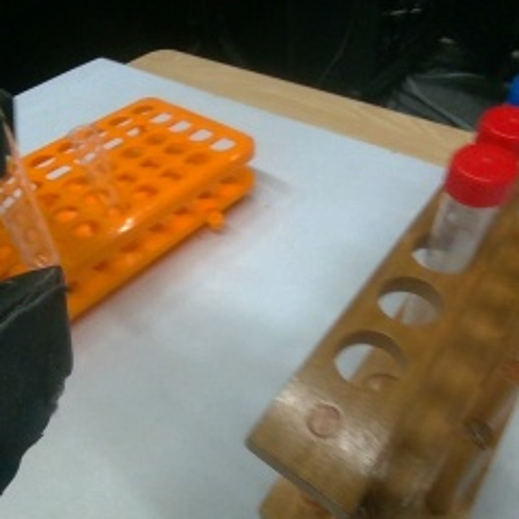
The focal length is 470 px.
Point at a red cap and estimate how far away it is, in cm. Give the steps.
Location: (481, 178)
Opposite edges: (482, 145), (482, 206)
Size in pixels = 206 - 145 = 61 px
Actual size ≈ 2.0 cm
Distance = focal length · actual size / size in pixels = 470 · 2.0 / 61 = 15.4 cm
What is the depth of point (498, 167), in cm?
14.4
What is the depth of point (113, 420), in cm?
23.7
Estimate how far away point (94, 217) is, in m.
0.277
